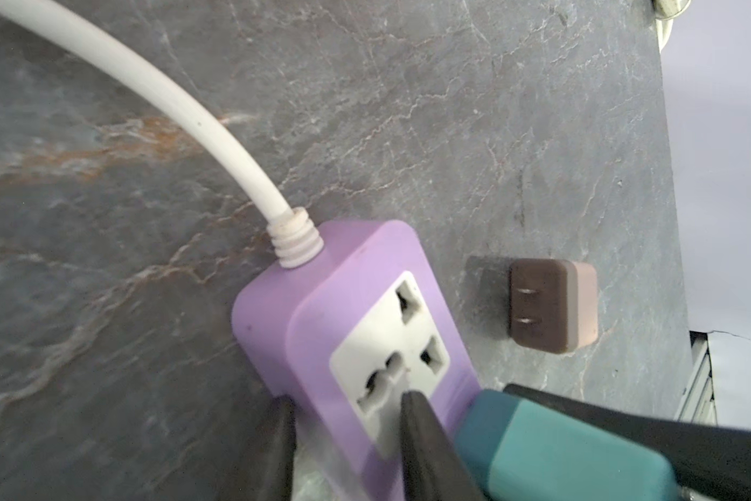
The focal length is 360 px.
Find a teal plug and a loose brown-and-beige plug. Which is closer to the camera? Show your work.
Teal plug: at (560, 469), depth ≈ 8.7 cm
Loose brown-and-beige plug: at (551, 306), depth ≈ 17.2 cm
Compare the depths: 8.7 < 17.2
Closer: teal plug
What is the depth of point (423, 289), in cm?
10.4
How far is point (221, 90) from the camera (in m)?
0.103
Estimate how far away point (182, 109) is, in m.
0.083
